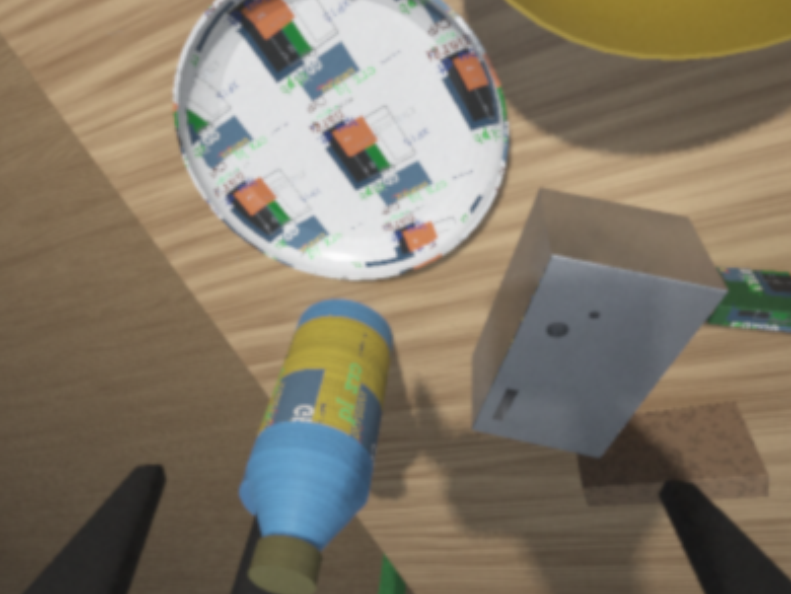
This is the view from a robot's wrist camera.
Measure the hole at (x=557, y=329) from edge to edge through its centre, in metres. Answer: 0.010 m
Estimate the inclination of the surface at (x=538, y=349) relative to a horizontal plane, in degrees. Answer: 0 degrees
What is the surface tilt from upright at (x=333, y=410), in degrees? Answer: 0 degrees
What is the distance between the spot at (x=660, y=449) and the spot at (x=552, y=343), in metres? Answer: 0.137 m
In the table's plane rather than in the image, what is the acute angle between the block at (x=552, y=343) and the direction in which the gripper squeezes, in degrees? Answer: 83 degrees
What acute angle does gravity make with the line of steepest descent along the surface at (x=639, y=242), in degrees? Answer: 0 degrees
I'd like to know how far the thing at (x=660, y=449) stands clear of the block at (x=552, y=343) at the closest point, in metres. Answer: 0.037 m
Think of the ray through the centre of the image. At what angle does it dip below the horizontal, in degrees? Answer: 49 degrees
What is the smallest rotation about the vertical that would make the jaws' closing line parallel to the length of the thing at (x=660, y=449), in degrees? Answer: 25 degrees
